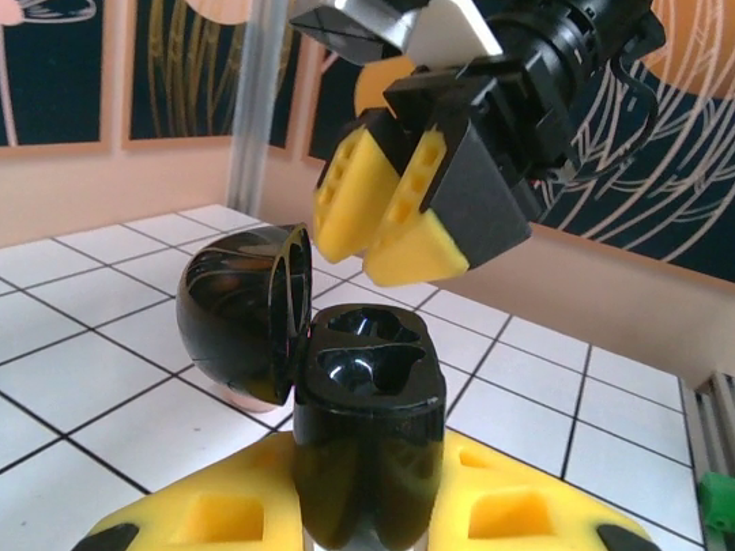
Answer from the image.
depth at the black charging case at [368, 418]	2.5 inches
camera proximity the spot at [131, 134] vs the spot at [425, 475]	the spot at [425, 475]
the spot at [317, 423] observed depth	2.6 inches
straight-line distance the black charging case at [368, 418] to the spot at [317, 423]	0.3 inches
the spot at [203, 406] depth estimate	16.0 inches
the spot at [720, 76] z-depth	24.0 inches
